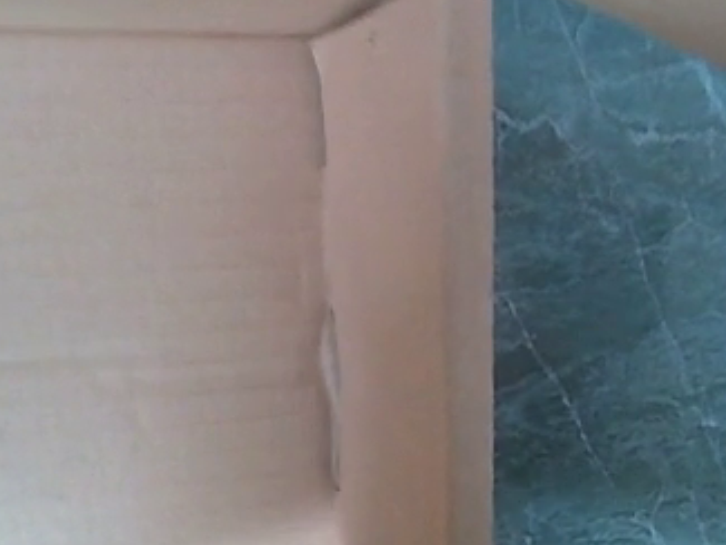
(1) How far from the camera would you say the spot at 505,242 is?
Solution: about 4.9 inches
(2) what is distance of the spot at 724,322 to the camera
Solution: about 4.6 inches
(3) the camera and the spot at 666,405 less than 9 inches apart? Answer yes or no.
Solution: yes
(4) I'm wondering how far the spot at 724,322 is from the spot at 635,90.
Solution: about 1.4 inches
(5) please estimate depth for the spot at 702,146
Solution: about 4.6 inches
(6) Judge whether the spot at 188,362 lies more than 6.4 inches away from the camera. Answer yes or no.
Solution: no
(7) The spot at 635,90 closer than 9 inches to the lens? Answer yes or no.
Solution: yes
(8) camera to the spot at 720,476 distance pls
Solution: about 4.6 inches
